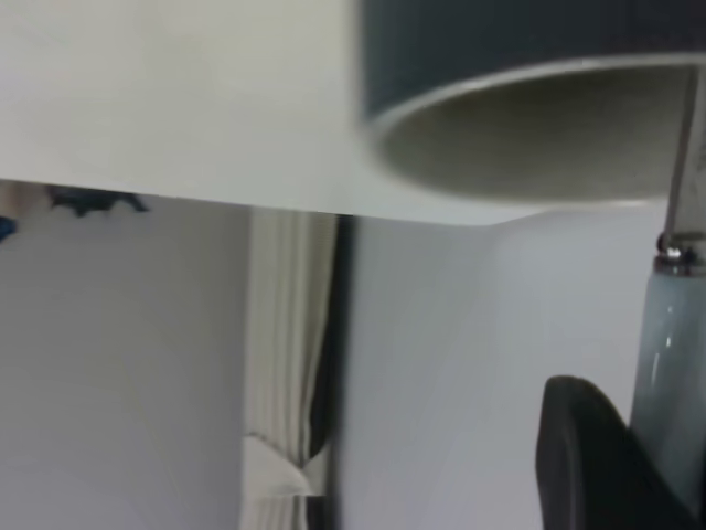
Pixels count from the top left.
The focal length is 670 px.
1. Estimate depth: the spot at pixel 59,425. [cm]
132 cm
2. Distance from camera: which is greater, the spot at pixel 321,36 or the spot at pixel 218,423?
The spot at pixel 218,423
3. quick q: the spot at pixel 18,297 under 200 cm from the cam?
Yep
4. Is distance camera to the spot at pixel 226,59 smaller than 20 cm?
Nope
